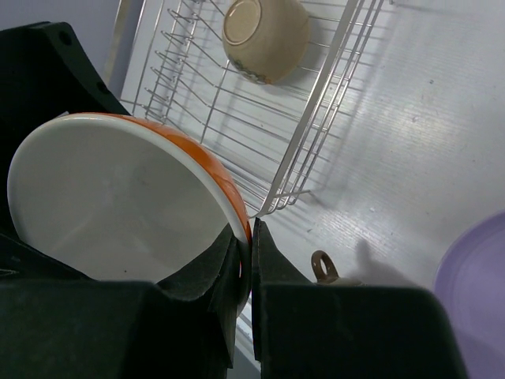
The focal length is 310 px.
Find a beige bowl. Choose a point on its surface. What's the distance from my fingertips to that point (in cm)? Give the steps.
Where the fingertips would meet: pixel (247, 226), depth: about 14.9 cm
Beige bowl: pixel (265, 31), depth: about 34.6 cm
Ahead = object depth - fingertip depth = 34.6 - 14.9 = 19.7 cm
Right of the fingertips: about 1.3 cm
Down from the fingertips: about -19.3 cm
Total distance = sqrt(ahead^2 + right^2 + down^2) = sqrt(19.7^2 + 1.3^2 + (-19.3)^2) = 27.6 cm
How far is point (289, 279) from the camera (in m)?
0.079
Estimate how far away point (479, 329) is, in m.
0.284
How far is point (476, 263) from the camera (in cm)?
28.7
